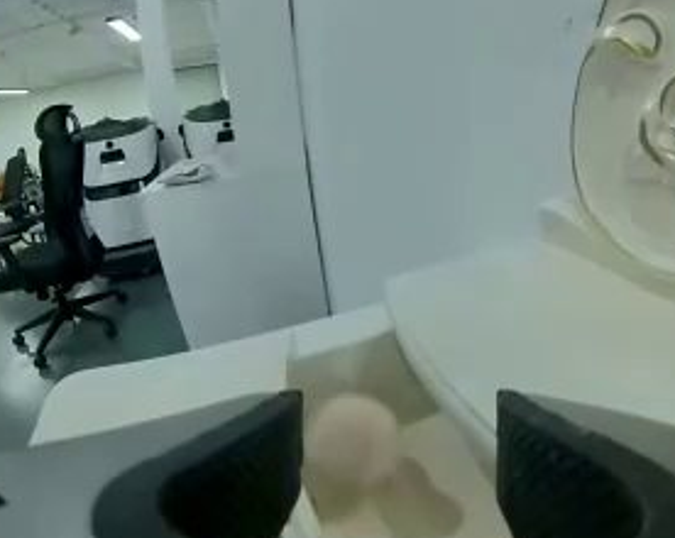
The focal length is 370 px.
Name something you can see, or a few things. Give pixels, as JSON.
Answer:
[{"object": "round beige makeup sponge", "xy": [350, 441]}]

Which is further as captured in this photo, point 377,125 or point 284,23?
point 284,23

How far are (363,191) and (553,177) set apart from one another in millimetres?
528

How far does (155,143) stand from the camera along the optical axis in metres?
2.32

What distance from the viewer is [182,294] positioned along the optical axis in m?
1.42

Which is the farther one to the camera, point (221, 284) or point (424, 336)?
point (221, 284)

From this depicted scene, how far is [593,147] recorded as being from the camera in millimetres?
167

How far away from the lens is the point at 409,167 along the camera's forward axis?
506 millimetres

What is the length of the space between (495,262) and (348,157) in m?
0.63

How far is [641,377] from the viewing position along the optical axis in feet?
0.38

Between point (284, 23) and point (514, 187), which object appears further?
point (284, 23)

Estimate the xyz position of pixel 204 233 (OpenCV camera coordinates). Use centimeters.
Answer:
(-48.8, -12.2, 133.1)

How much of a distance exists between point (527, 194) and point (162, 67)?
319.5 cm

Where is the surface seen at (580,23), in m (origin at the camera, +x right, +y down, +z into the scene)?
(0.155, -0.157, 0.174)

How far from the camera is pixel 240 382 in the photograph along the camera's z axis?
299 mm

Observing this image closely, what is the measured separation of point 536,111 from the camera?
0.790 feet

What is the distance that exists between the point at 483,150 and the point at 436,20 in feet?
0.52

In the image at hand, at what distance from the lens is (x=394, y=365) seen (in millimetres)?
211
